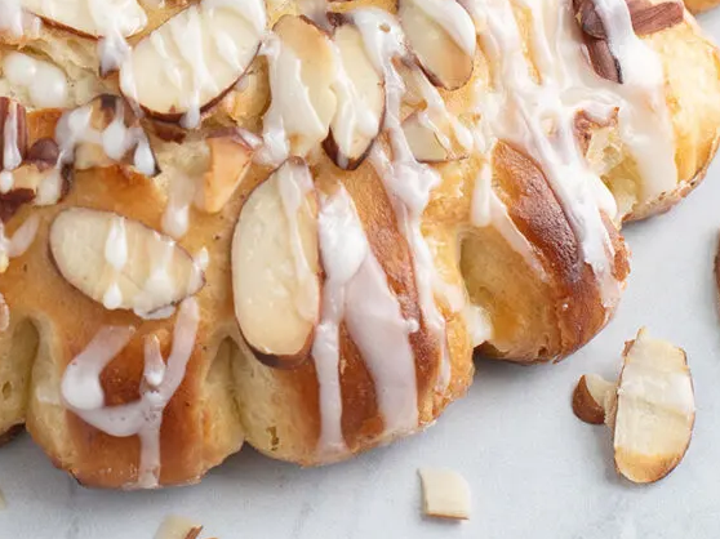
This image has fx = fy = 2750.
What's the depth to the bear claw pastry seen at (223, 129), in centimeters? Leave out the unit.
30.6
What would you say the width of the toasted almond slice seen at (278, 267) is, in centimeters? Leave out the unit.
1.0
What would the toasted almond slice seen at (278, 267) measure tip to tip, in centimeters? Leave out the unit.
2.2
